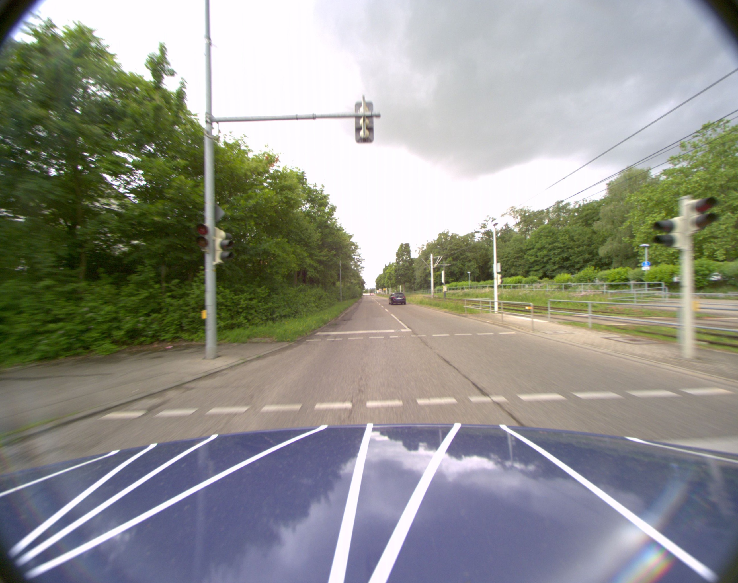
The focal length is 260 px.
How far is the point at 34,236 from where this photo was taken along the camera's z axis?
6601 mm

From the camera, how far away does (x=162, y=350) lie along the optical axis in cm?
782

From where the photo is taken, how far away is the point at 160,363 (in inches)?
250

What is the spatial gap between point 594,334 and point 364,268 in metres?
43.0

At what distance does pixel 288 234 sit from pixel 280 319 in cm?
618

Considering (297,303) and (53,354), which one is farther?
(297,303)

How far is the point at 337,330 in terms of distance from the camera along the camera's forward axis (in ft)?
38.0

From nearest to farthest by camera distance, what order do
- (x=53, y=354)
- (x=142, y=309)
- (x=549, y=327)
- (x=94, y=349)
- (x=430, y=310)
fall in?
(x=53, y=354)
(x=94, y=349)
(x=142, y=309)
(x=549, y=327)
(x=430, y=310)

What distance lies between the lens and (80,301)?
24.3 ft

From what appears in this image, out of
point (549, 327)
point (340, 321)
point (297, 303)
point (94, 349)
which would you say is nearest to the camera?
point (94, 349)

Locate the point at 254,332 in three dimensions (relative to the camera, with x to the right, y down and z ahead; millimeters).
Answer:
(-4120, 1371, 9245)

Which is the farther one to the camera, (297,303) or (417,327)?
(297,303)

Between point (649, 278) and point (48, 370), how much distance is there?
31449 millimetres

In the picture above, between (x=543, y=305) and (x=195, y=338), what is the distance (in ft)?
84.0

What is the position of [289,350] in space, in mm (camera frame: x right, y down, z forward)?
(-2477, 1696, 7882)

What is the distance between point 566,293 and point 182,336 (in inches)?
1088

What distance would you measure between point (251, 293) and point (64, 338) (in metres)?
4.78

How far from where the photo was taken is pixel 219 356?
23.1ft

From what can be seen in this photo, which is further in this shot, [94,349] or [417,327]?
[417,327]

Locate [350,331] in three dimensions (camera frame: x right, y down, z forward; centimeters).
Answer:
(-84, 159, 1102)

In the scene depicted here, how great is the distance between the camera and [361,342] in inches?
338

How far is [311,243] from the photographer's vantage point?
16.3 m

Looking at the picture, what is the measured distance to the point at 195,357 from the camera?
7.04 metres
